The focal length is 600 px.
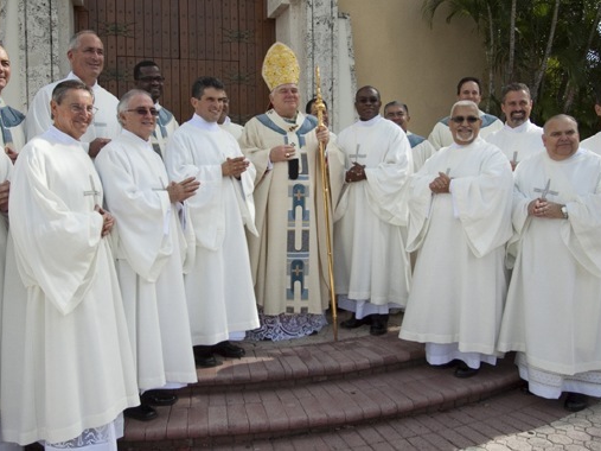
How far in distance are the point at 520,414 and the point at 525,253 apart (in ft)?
4.00

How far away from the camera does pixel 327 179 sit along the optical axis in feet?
18.9

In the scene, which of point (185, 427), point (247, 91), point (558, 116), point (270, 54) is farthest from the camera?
point (247, 91)

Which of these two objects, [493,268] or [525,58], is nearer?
[493,268]

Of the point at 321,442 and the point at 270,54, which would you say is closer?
the point at 321,442

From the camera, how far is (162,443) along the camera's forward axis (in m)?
3.88

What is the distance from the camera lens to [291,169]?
5.59m

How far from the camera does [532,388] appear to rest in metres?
4.75

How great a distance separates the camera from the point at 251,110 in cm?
832

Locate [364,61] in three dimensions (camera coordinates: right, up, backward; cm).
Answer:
(86, 221, -815)

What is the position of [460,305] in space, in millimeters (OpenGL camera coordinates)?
(1284, -643, -4906)

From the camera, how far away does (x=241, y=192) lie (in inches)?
199

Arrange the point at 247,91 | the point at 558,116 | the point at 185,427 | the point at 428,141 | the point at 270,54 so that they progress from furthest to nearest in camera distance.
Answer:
the point at 247,91 > the point at 428,141 > the point at 270,54 > the point at 558,116 > the point at 185,427

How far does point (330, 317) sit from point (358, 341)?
2.35 ft

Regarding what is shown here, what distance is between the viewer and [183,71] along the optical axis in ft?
26.0

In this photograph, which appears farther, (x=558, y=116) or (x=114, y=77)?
(x=114, y=77)

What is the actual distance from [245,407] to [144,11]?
18.4 ft

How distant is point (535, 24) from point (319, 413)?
20.9 feet

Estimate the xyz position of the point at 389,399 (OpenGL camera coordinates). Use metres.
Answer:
(0.66, -1.29, -4.50)

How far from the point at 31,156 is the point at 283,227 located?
8.89 ft

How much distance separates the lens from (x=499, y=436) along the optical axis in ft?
14.0

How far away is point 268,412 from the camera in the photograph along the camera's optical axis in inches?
166

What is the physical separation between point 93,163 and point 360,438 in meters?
2.56
